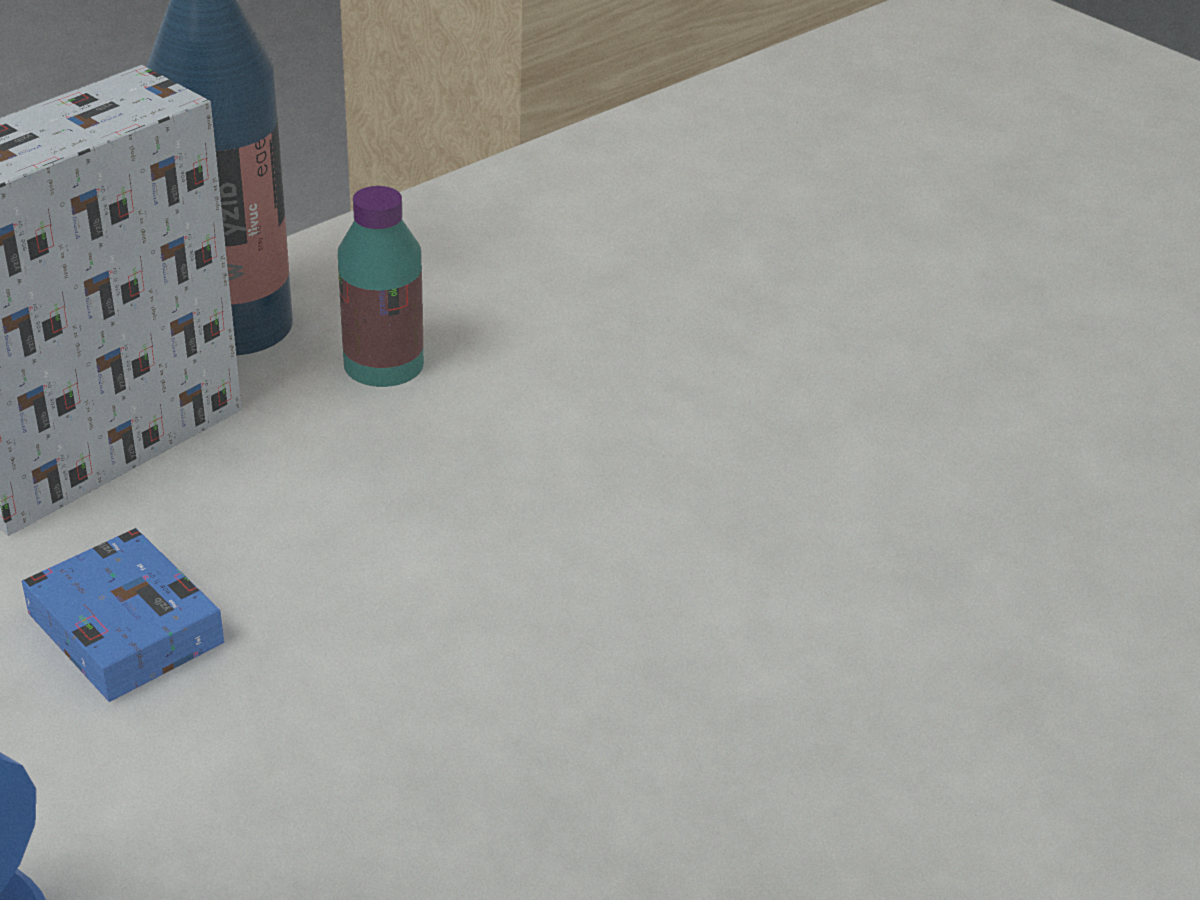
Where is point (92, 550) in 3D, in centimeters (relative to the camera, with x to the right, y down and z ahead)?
(-27.6, 5.5, 97.5)

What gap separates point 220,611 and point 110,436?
0.16 meters

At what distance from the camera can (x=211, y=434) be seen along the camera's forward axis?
43.38 inches

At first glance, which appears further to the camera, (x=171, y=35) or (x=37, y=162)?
(x=171, y=35)

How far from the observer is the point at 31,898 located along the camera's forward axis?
0.78 metres

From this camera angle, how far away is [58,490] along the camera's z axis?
103.3cm

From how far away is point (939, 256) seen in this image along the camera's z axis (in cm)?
130.3

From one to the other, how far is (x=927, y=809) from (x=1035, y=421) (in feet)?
1.14

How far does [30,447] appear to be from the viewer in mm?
1002

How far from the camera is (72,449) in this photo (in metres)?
1.03

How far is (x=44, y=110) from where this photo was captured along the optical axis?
972mm

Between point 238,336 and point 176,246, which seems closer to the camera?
point 176,246

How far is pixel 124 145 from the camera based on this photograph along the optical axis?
958 millimetres

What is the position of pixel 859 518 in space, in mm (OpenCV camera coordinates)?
(154, 41, 1065)

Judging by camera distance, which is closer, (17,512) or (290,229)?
(17,512)

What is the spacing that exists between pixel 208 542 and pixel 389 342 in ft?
0.60

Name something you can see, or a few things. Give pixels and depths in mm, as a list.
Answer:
- box (123,613): 938 mm

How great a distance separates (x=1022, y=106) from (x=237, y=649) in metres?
0.86
